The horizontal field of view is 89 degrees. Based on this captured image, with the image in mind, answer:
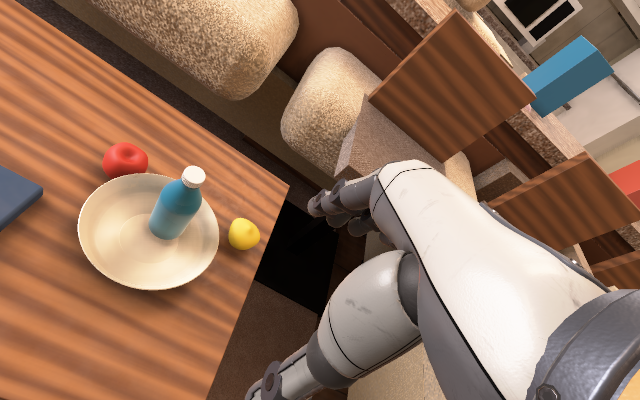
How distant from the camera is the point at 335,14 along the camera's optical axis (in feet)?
3.65

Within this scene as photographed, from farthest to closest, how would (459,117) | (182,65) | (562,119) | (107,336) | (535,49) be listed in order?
(535,49) > (562,119) > (459,117) > (182,65) > (107,336)

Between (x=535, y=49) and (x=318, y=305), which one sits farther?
(x=535, y=49)

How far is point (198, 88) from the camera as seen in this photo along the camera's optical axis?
1348 mm

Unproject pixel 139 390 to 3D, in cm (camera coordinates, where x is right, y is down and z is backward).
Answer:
(-28.7, 30.3, -51.9)

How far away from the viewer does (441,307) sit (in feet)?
0.26

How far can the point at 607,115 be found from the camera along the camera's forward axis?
3.02m

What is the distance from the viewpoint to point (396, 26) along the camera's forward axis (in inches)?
43.96

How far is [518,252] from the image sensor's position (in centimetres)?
7.8

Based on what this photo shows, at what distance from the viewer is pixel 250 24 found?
0.87 meters

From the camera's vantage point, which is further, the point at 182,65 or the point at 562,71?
the point at 562,71

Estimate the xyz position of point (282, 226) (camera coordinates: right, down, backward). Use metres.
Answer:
(-0.166, 0.117, -1.444)

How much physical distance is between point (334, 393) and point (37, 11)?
1.86m

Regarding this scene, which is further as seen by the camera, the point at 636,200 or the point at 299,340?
the point at 636,200

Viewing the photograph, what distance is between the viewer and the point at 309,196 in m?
1.67

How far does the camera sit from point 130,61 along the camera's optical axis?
1417 millimetres

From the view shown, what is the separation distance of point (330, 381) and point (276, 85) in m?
1.28

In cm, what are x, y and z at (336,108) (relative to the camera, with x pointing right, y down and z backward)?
(4.8, -26.4, -94.1)

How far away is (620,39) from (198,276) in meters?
4.79

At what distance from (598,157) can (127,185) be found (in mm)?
3902

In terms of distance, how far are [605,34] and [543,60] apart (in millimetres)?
563

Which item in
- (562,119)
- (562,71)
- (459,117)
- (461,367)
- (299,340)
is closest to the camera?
(461,367)

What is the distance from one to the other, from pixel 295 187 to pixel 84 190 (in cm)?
107.3
